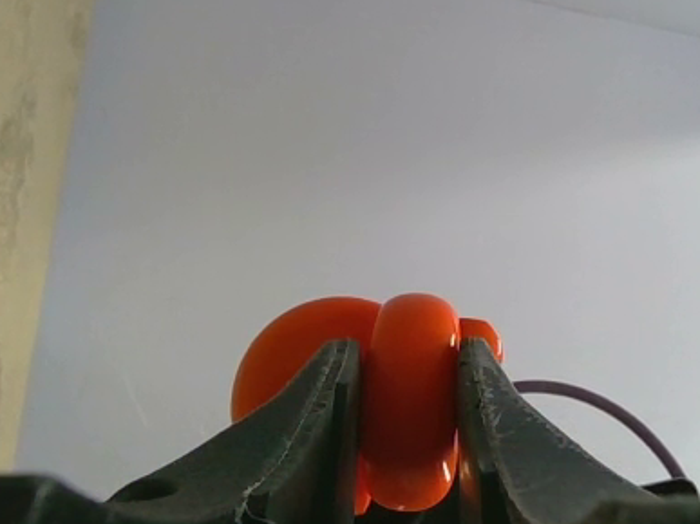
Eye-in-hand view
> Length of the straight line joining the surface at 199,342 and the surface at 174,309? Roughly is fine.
4 cm
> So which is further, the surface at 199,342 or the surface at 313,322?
The surface at 199,342
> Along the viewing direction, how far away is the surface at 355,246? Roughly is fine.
83 cm
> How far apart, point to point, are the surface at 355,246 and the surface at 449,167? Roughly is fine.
15 cm
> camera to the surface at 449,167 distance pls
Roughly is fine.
86 cm
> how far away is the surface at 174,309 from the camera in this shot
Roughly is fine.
79 cm
